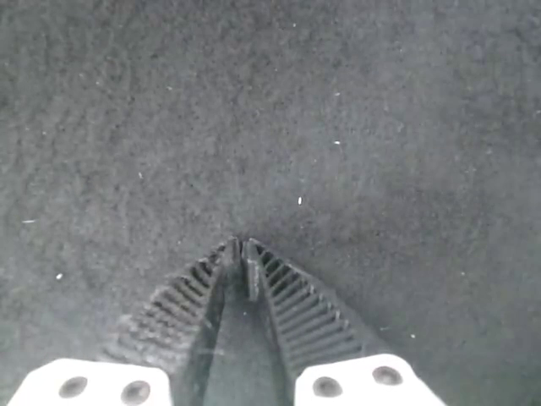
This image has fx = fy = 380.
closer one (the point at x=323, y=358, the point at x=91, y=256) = The point at x=323, y=358.
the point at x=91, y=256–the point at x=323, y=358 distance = 8 cm.
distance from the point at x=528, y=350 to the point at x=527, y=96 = 9 cm.
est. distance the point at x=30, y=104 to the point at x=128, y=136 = 3 cm.
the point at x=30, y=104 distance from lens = 13 cm.
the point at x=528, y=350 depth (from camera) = 14 cm.
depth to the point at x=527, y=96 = 13 cm.
